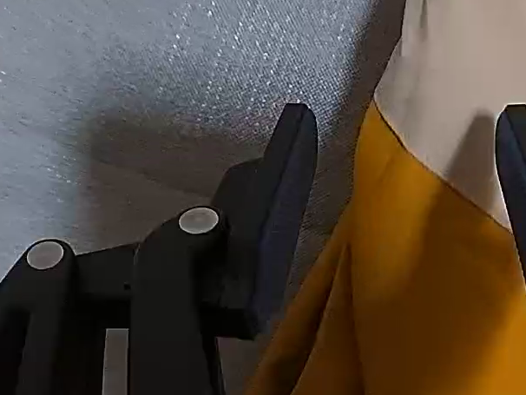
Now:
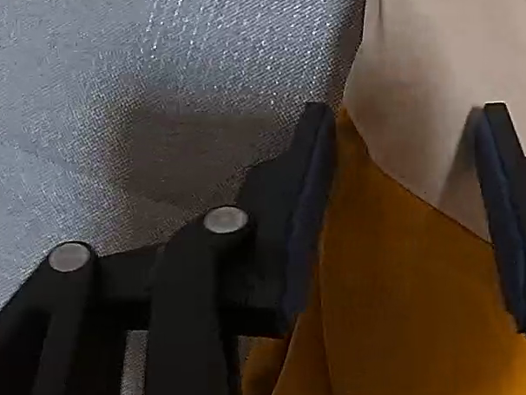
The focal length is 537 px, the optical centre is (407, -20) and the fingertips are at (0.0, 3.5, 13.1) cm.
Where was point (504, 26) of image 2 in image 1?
[525, 36]
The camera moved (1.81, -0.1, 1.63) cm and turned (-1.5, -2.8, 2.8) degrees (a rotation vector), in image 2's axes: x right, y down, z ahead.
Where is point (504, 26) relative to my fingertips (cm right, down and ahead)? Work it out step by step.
Same point in image 1: (525, 36)
Lens distortion: small
Corrected for the turn = (525, 36) rotated by (1.5, 2.8, -2.8) degrees = (555, 16)
Disparity in x = 555 − 504 = 51 px
Pixels from centre = 555 − 407 = 148 px
Depth = (focal length × move right − pixels from centre × move ahead) / disparity = (537 × 1.81 − 148 × 1.63) / 51 = (971.97 − 241.24) / 51 = 730.73 / 51 = 14.3 cm
Right of the camera = (x − centre x) × depth / focal length = (504 − 407) × 14.3 / 537 = 2.6 cm
Down from the camera = (y − centre y) × depth / focal length = (26 − (-20)) × 14.3 / 537 = 1.2 cm
From the fingertips = (right, down, depth) − fingertips = (2.6, 1.2, 14.3) − (0.0, 3.5, 13.1) = (2.6, -2.3, 1.2) cm
Between the fingers? no
